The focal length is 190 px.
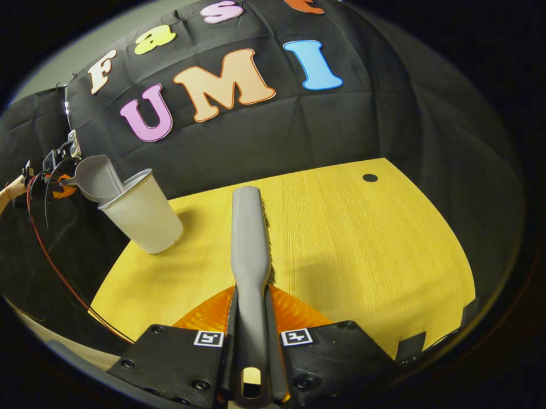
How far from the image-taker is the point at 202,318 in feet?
0.25

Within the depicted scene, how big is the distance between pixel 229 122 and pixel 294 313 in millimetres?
884

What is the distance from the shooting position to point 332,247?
16.43 inches

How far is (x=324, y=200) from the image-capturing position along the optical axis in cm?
58.8

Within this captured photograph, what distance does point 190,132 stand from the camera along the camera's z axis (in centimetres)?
79.0

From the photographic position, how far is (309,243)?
0.45 metres

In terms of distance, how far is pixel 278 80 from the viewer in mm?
657

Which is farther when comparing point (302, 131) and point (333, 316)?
point (302, 131)

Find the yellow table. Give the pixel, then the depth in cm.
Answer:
[369,255], 36.9 cm

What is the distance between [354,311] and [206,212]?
2.093 feet

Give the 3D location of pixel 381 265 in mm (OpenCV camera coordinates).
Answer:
(248, 150, 337)

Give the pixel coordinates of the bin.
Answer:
[144,213]

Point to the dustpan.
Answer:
(97,177)

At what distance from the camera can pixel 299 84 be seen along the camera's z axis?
0.67 m

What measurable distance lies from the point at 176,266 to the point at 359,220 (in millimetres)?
560

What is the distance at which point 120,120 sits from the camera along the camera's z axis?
2.232 feet

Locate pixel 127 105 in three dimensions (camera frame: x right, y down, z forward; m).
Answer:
(-0.796, -0.658, 0.637)

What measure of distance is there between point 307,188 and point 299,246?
0.978 feet

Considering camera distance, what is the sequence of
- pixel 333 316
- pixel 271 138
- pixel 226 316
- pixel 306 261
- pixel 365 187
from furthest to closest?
pixel 271 138 → pixel 365 187 → pixel 306 261 → pixel 333 316 → pixel 226 316

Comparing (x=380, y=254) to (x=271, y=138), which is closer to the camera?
(x=380, y=254)
